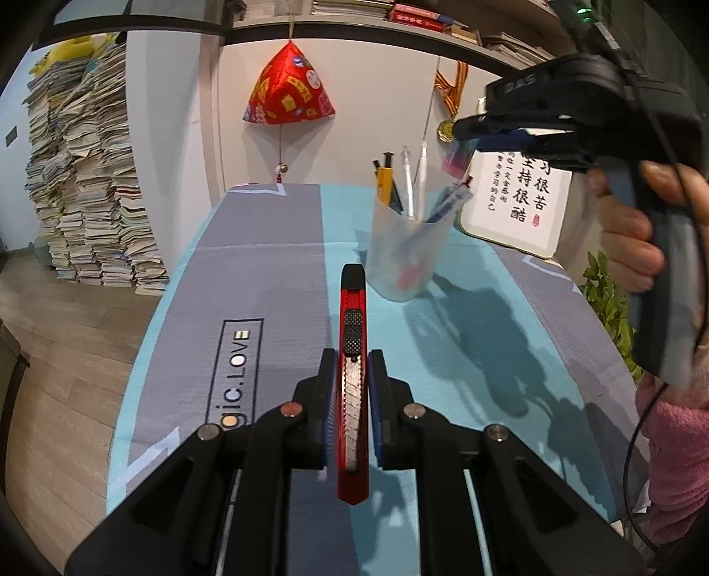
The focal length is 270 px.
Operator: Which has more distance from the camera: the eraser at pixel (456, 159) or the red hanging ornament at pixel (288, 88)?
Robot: red hanging ornament
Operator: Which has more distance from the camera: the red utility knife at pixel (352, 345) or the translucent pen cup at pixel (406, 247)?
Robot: translucent pen cup
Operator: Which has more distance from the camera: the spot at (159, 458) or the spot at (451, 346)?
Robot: spot at (451, 346)
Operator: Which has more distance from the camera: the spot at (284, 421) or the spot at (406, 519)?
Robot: spot at (406, 519)
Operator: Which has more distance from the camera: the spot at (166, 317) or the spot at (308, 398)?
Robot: spot at (166, 317)
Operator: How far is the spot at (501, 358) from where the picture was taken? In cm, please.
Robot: 23.4
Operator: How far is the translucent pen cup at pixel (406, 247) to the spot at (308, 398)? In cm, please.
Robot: 17.5
